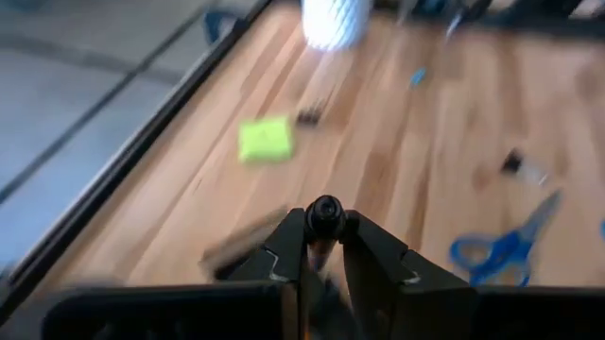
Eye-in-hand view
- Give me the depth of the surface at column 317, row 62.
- 591 millimeters
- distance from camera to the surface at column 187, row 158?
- 456 millimeters
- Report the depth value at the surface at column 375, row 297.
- 72 millimeters
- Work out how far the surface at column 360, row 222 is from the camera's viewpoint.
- 95 millimeters
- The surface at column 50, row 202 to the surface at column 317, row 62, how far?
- 1614 millimeters
